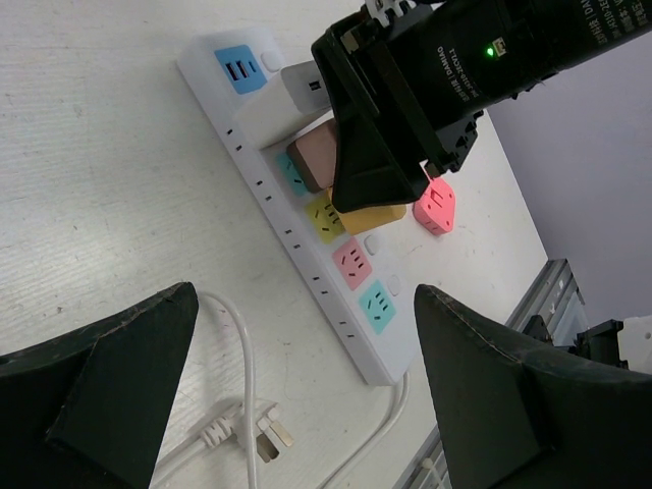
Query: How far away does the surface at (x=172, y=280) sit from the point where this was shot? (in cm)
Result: about 25.2 centimeters
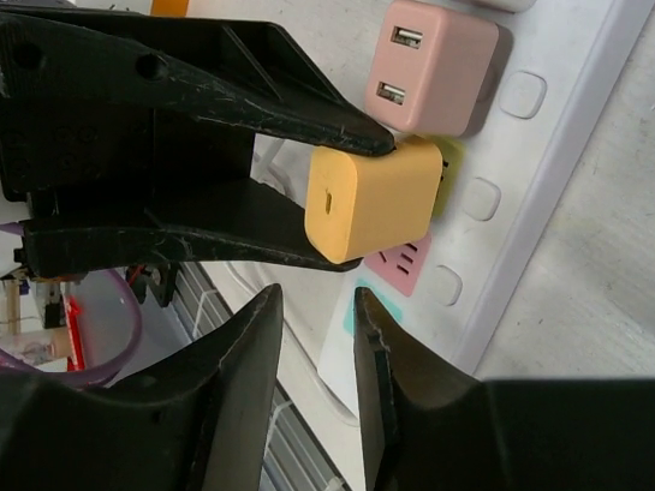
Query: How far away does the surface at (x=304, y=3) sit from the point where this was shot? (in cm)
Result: about 30.1 centimeters
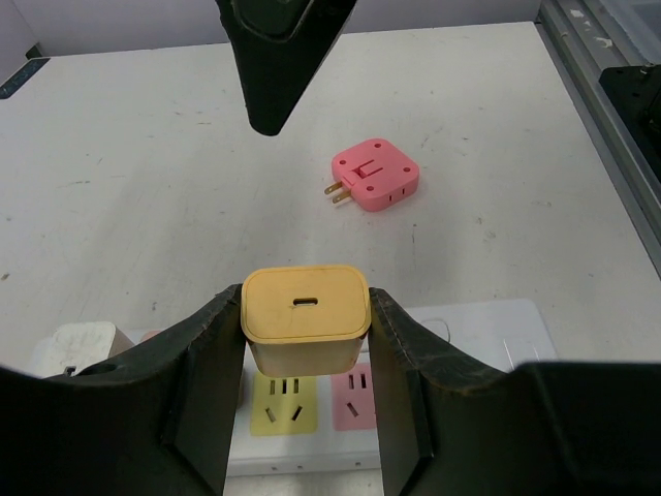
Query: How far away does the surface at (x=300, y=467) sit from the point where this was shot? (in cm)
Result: about 20.0 centimeters
